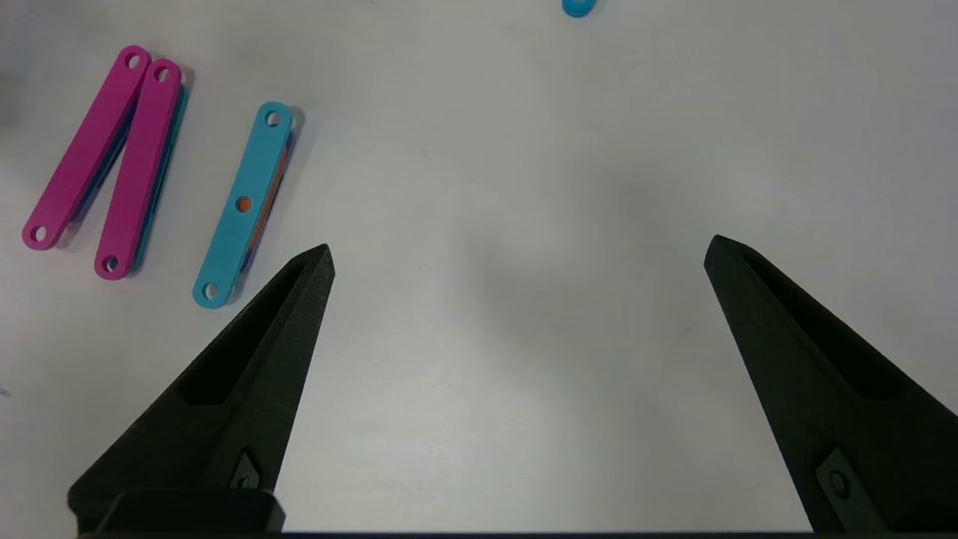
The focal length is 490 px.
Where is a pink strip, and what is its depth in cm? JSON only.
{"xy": [114, 102], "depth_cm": 27.6}
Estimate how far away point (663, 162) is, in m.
0.261
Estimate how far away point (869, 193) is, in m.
0.252
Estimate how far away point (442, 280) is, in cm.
26.2
